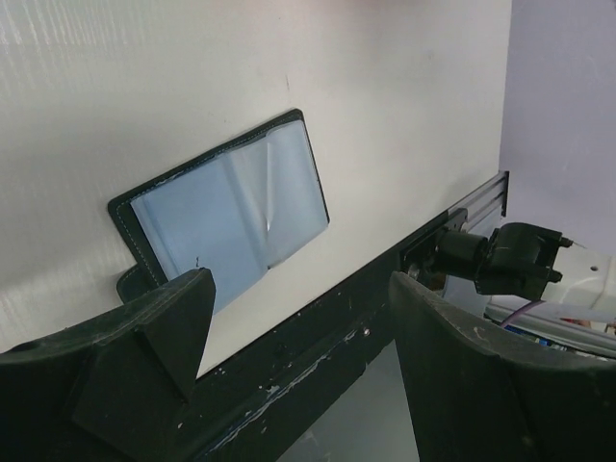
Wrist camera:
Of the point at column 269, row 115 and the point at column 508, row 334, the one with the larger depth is the point at column 269, row 115.
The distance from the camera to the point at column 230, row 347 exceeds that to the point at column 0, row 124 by 12 cm.
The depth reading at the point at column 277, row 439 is 35 cm.
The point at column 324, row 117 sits 32 cm from the camera.
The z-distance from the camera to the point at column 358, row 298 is 41 cm.
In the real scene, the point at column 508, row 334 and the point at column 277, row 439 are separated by 32 cm, point to point.
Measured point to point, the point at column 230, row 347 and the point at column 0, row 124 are 20 cm apart.
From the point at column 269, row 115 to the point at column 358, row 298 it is 22 cm.
